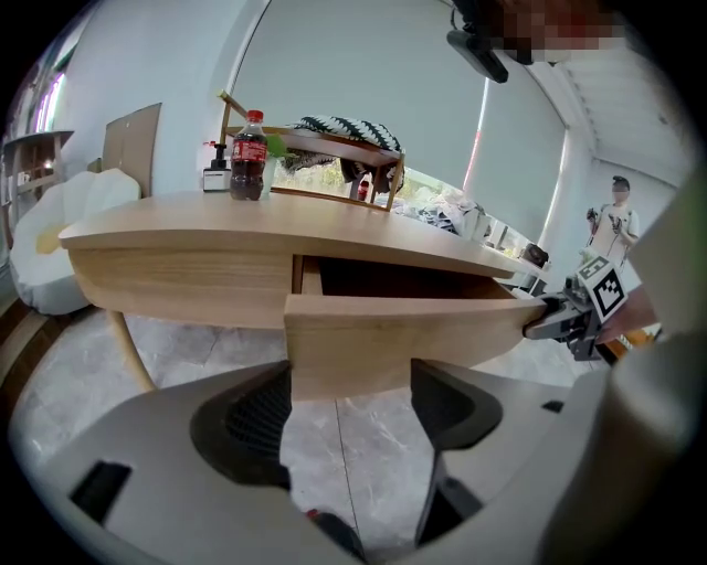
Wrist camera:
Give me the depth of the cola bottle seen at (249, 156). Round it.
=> 0.21 m
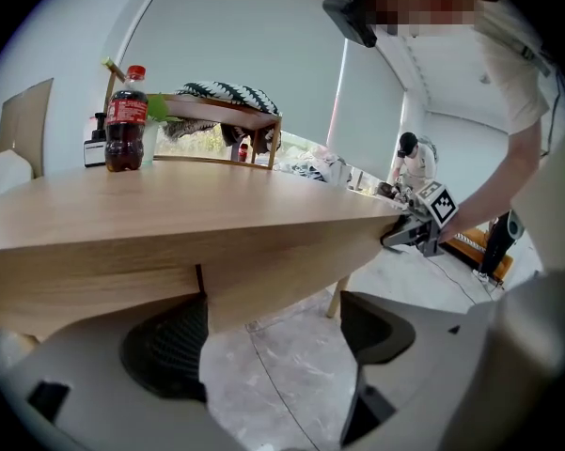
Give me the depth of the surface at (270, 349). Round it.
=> 0.35 m
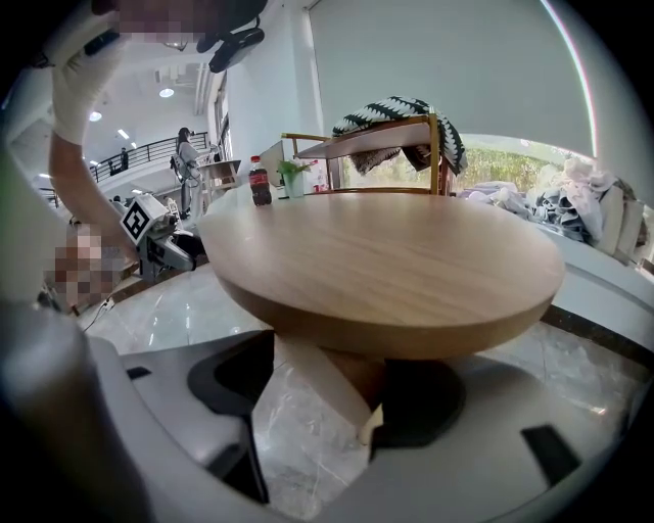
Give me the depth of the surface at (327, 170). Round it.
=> 0.94 m
